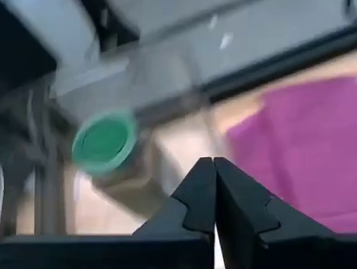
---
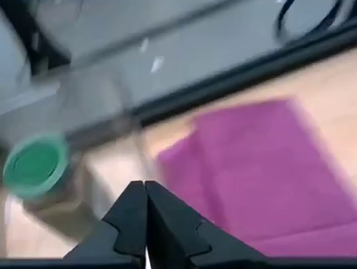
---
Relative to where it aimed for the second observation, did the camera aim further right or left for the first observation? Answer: left
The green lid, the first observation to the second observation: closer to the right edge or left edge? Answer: left edge
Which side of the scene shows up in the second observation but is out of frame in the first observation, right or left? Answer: right
